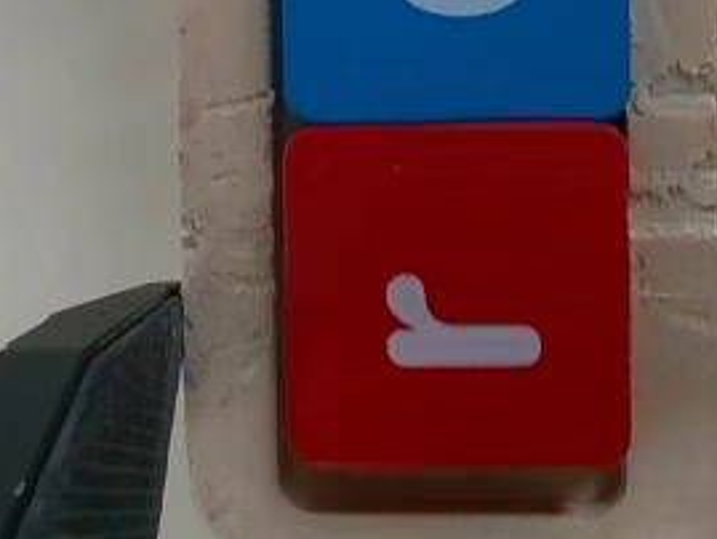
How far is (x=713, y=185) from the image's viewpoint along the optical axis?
0.307 feet

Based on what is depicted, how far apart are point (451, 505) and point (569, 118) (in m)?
0.04

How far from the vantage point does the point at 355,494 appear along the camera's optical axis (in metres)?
0.10

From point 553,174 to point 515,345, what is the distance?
15 mm

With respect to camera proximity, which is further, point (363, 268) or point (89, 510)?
point (363, 268)

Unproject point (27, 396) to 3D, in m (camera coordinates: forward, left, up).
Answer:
(0.073, 0.023, -0.009)

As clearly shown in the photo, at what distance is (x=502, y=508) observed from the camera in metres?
0.10

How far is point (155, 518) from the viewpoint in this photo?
0.09 metres

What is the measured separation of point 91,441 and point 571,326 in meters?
0.04

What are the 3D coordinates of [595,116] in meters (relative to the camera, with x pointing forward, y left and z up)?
(0.091, -0.021, 0.013)

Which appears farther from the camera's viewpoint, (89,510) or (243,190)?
(243,190)

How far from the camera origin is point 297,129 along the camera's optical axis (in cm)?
9.6

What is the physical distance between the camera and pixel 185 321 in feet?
0.33

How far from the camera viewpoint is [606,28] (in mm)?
91

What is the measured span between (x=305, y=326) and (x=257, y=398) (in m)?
0.01

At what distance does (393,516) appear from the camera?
0.10m

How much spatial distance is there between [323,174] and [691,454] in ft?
0.14

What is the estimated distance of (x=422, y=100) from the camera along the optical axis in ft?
0.30

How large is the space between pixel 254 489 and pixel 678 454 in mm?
40

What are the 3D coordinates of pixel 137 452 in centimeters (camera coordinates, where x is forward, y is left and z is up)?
(8.6, 1.8, -1.5)

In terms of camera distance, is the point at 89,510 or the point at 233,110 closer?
the point at 89,510
